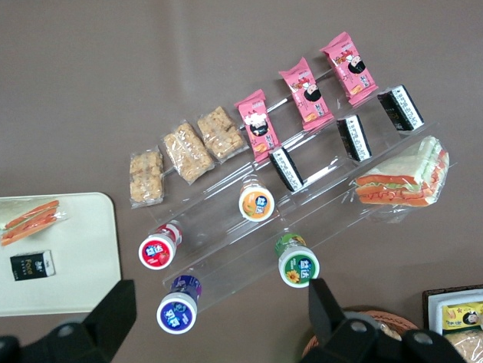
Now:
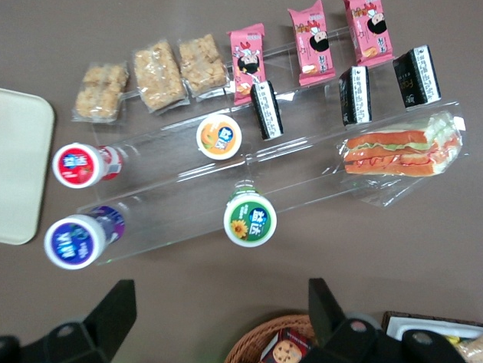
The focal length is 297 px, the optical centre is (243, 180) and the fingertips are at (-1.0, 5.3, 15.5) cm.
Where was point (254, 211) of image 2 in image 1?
[300, 261]
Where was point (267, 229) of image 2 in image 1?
[313, 272]
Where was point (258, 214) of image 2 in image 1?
[304, 263]
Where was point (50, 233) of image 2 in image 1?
[159, 312]
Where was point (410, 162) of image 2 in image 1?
[409, 197]
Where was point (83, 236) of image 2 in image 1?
[183, 309]
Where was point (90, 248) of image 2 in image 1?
[189, 316]
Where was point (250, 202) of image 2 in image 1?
[296, 256]
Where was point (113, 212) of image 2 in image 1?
[191, 278]
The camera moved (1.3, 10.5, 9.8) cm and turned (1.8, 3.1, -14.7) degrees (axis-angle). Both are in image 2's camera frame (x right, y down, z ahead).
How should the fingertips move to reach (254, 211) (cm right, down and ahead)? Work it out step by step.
Match in image 1: (300, 261)
Lens distortion: small
With the camera's turn undone = (300, 261) rotated by (-1.8, -3.1, 14.7) degrees = (261, 280)
Shift in y = 280 - 211 = 69 px
Pixels from centre = 280 - 180 = 100 px
Depth = (focal length * move down - pixels from centre * move ahead) / shift = (297 * 10.5 - 100 * 9.8) / 69 = (3118.5 - 980) / 69 = 2138.5 / 69 = 31.0 cm
Right of the camera = (x - centre x) * depth / focal length = (254 - 243) * 31.0 / 297 = 1.1 cm
Down from the camera = (y - centre y) * depth / focal length = (211 - 180) * 31.0 / 297 = 3.2 cm
Offset = (right, down, depth) - fingertips = (1.1, 3.2, 31.0) - (-1.0, 5.3, 15.5) = (2.1, -2.1, 15.5) cm
Would the fingertips close on that exact spot? no
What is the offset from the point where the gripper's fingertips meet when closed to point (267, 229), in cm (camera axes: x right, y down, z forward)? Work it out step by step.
Match in image 1: (313, 272)
Lens distortion: small
With the camera's turn undone = (313, 272) rotated by (-1.8, -3.1, 14.7) degrees = (270, 294)
Shift in y = 294 - 229 = 65 px
Pixels from centre = 294 - 180 = 114 px
Depth = (focal length * move down - pixels from centre * move ahead) / shift = (297 * 10.5 - 114 * 9.8) / 65 = (3118.5 - 1117.2) / 65 = 2001.3 / 65 = 30.8 cm
Right of the camera = (x - centre x) * depth / focal length = (267 - 243) * 30.8 / 297 = 2.5 cm
Down from the camera = (y - centre y) * depth / focal length = (229 - 180) * 30.8 / 297 = 5.1 cm
Offset = (right, down, depth) - fingertips = (2.5, 5.1, 30.8) - (-1.0, 5.3, 15.5) = (3.5, -0.2, 15.3) cm
Would the fingertips close on that exact spot? no
